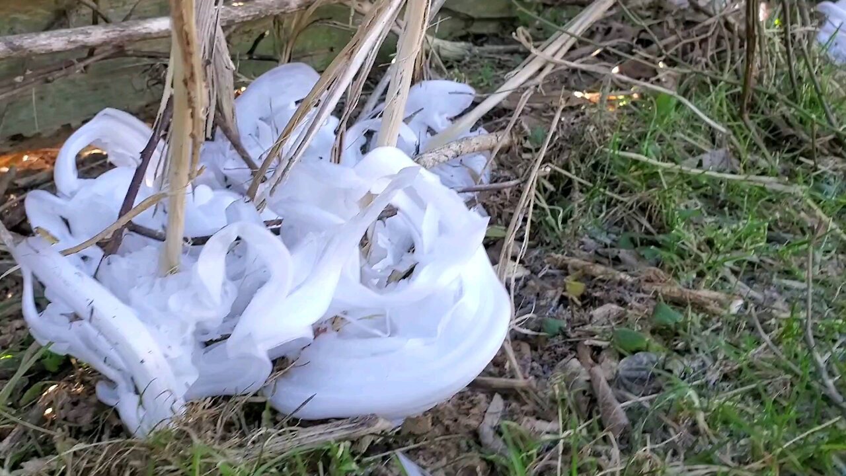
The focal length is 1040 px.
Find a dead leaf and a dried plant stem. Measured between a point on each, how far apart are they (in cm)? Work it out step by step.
Dead leaf: at (603, 395), depth ≈ 42.4 cm
Dried plant stem: at (622, 78), depth ≈ 54.2 cm
Offset in the image plane ≈ 15.0 cm
Depth offset = 54.2 - 42.4 = 11.8 cm
Distance = √(offset in the image plane² + depth offset²) = √(15.0² + 11.8²) = 19.1 cm
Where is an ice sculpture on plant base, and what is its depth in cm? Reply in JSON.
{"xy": [271, 285], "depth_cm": 37.4}
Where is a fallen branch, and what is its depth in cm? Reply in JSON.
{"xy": [660, 289], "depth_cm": 47.4}
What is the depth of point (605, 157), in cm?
54.2
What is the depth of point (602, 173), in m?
0.54
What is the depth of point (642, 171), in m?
0.54
